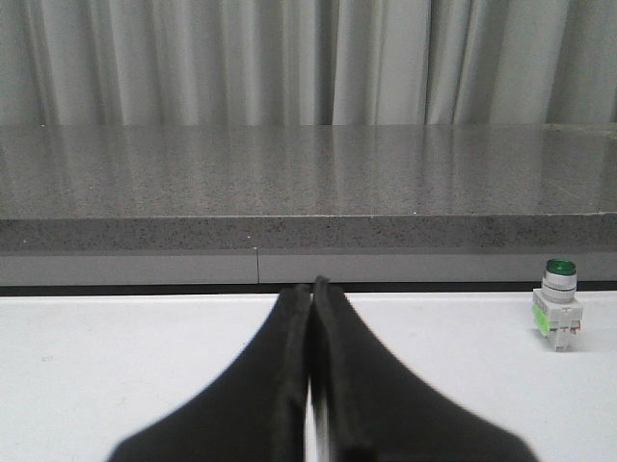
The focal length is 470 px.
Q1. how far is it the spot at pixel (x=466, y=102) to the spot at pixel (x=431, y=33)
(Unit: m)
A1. about 0.171 m

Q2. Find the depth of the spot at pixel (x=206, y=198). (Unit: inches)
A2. about 22.7 in

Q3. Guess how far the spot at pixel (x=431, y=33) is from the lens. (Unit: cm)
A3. about 102.6 cm

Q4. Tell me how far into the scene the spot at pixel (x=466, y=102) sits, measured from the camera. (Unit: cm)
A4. about 106.9 cm

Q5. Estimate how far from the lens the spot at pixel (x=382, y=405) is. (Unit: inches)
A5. about 2.6 in

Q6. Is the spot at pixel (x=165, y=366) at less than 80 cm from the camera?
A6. yep

